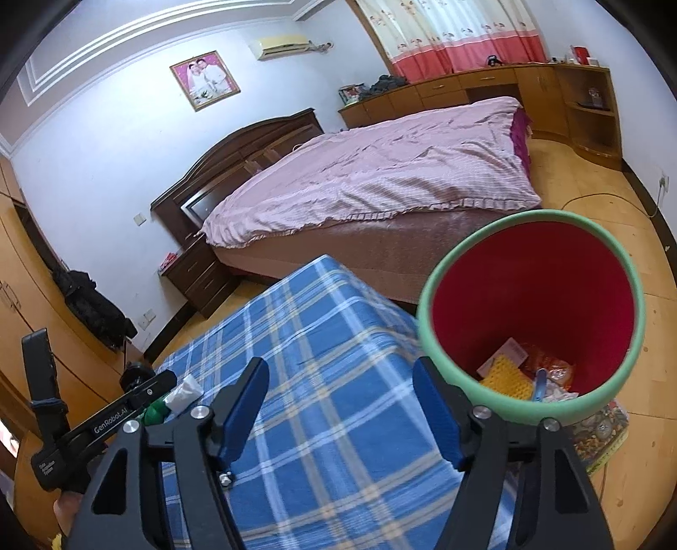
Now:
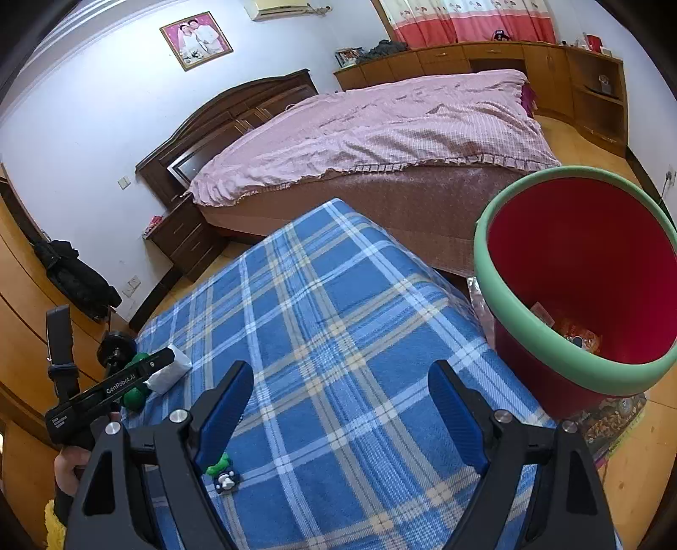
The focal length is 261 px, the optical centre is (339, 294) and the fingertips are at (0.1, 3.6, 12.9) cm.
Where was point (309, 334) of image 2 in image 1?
[291, 372]
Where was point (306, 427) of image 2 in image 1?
[284, 441]
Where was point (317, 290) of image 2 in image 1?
[300, 338]
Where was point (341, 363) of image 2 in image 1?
[312, 394]
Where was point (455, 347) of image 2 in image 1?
[393, 384]
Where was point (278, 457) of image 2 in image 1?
[263, 462]
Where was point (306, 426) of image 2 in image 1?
[284, 440]
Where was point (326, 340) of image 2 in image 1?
[303, 377]
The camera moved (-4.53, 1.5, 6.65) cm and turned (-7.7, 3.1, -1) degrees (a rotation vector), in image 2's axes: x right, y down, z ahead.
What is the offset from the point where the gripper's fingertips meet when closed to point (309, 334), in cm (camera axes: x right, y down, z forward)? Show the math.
Match in image 1: (291, 372)
Lens distortion: too large to triangulate
Depth by eye ≈ 23.0 cm
Right of the camera = (x - centre x) * depth / focal length = (309 - 339) * 23.0 / 261 = -2.6 cm
Down from the camera = (y - centre y) * depth / focal length = (334 - 294) * 23.0 / 261 = 3.5 cm
From the fingertips = (right, down, depth) - fingertips = (-2.6, 3.5, 23.0) - (0.1, 3.6, 12.9) = (-2.7, -0.1, 10.1) cm
Would the fingertips close on that exact spot? no
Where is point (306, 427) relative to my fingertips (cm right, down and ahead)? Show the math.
Match in image 1: (284, 441)
Lens distortion: too large to triangulate
Depth by eye ≈ 17.3 cm
Right of the camera ≈ -2.4 cm
Down from the camera ≈ 9.9 cm
From the fingertips = (right, down, depth) - fingertips = (-2.4, 9.9, 17.3) - (0.1, 3.6, 12.9) = (-2.5, 6.3, 4.4) cm
Would the fingertips close on that exact spot? no
